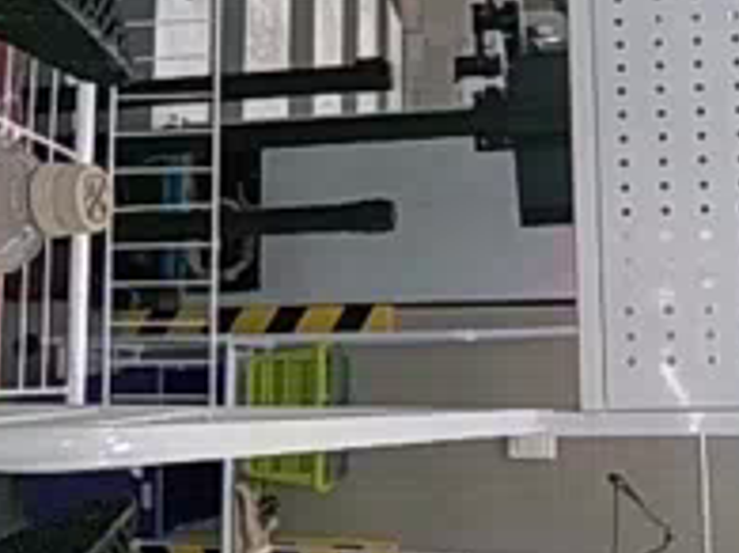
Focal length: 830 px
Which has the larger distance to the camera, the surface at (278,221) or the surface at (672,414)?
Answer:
When the surface at (278,221) and the surface at (672,414) are compared by camera distance, the farther is the surface at (278,221).
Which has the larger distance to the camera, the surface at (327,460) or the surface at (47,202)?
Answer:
When the surface at (327,460) and the surface at (47,202) are compared by camera distance, the farther is the surface at (327,460).
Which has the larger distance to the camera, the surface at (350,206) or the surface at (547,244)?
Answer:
When the surface at (350,206) and the surface at (547,244) are compared by camera distance, the farther is the surface at (547,244).
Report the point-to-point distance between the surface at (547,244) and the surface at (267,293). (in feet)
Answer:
A straight line from the surface at (547,244) to the surface at (267,293) would be 2.6 ft long.
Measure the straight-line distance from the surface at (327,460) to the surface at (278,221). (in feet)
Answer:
The distance separating the surface at (327,460) and the surface at (278,221) is roughly 1.9 ft.
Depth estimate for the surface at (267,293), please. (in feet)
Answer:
Seen from the camera, the surface at (267,293) lies at a depth of 7.8 ft.
